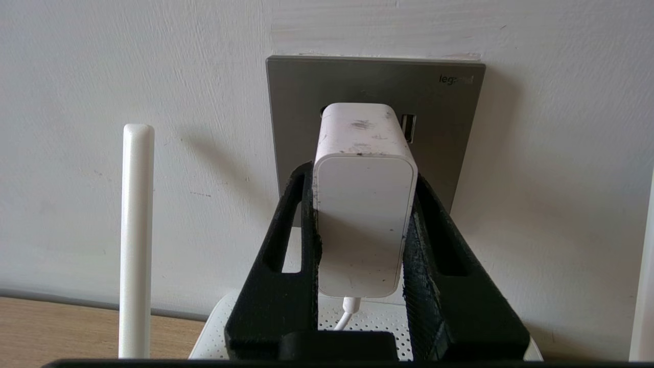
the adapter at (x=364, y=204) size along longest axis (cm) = 7
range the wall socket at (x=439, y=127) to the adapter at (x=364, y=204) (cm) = 5
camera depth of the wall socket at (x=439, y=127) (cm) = 13
